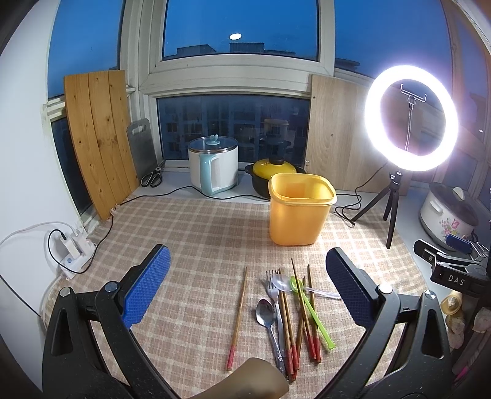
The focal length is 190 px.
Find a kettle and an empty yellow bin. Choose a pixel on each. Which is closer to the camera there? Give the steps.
Kettle: at (213, 165), depth ≈ 55.5 cm
Empty yellow bin: at (299, 209), depth ≈ 36.2 cm
Compare the depths: 36.2 < 55.5
Answer: empty yellow bin
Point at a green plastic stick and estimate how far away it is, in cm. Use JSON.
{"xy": [316, 319], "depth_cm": 26.4}
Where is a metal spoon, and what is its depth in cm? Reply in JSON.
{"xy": [266, 312], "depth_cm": 28.3}
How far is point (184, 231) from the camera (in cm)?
46.3
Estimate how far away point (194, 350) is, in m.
0.220
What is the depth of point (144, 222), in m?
0.476
